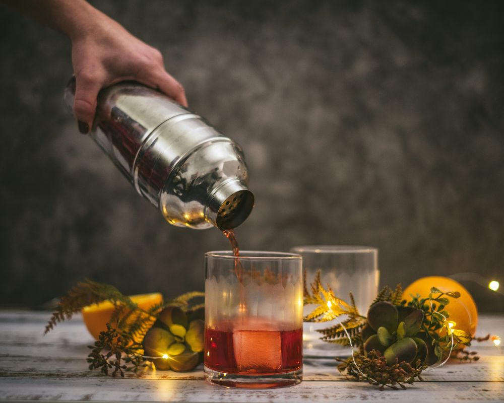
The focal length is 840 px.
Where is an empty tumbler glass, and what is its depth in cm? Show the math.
Location: (341, 282)
Edge pixels: (317, 356), (350, 246)
Size in pixels = sqrt((350 - 317)**2 + (356 - 246)**2) = 115 px
Physical size ~ 10.0 cm
Distance = focal length * physical size / size in pixels = 840 * 10.0 / 115 = 73.0 cm
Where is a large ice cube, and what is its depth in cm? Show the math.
Location: (257, 347)
Edge pixels: (243, 323), (270, 371)
Size in pixels = sqrt((270 - 243)**2 + (371 - 323)**2) = 55 px
Physical size ~ 4.0 cm
Distance = focal length * physical size / size in pixels = 840 * 4.0 / 55 = 61.1 cm
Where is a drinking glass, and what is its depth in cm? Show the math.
Location: (253, 319)
Edge pixels: (252, 252), (254, 388)
Size in pixels = sqrt((254 - 252)**2 + (388 - 252)**2) = 136 px
Physical size ~ 10.0 cm
Distance = focal length * physical size / size in pixels = 840 * 10.0 / 136 = 61.8 cm
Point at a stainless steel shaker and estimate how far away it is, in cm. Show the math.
Location: (172, 157)
Edge pixels: (72, 78), (245, 217)
Size in pixels = sqrt((245 - 72)**2 + (217 - 78)**2) = 222 px
Physical size ~ 18.0 cm
Distance = focal length * physical size / size in pixels = 840 * 18.0 / 222 = 68.1 cm
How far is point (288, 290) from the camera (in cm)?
62.9
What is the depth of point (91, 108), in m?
0.746
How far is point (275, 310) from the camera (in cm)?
62.3
